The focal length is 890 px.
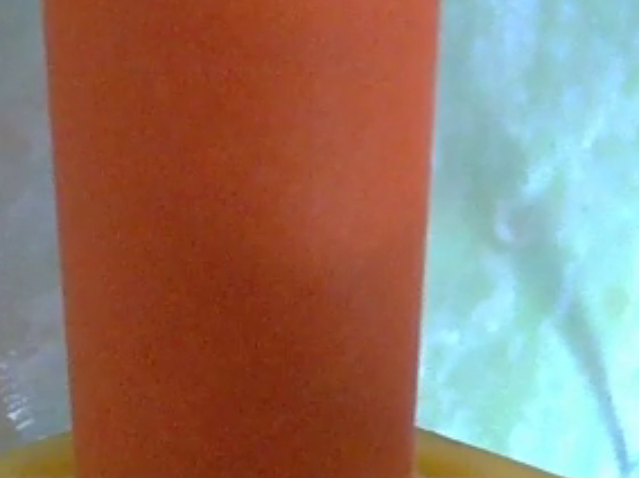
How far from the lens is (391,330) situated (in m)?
0.057

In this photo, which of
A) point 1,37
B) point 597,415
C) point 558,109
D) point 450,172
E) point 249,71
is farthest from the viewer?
point 597,415

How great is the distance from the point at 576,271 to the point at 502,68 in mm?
110

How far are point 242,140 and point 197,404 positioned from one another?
1.6cm

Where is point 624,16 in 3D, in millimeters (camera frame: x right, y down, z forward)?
(130, -96, 384)

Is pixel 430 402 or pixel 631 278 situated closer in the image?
pixel 430 402

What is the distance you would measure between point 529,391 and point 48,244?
9.31 inches

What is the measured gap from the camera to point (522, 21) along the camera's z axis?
1.033 ft

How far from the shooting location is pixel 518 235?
337 mm

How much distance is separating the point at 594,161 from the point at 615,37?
0.175 ft

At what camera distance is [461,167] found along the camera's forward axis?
0.978 feet

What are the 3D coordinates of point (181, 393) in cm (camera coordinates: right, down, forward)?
(-0.8, 0.9, 5.4)

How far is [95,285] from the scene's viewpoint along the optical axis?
5.3cm

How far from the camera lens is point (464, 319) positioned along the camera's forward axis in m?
0.314

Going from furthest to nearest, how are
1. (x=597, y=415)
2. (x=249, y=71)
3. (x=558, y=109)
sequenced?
(x=597, y=415)
(x=558, y=109)
(x=249, y=71)

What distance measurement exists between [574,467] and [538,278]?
10.4 cm

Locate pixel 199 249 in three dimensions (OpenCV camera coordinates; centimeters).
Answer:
(-0.7, 0.1, 5.0)

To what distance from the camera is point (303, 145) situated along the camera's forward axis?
0.050 meters

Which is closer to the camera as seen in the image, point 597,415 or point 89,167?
point 89,167

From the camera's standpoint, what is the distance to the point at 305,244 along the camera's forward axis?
0.169 feet

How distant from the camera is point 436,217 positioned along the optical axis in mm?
290

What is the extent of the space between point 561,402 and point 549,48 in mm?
148

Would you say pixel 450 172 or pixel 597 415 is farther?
pixel 597 415
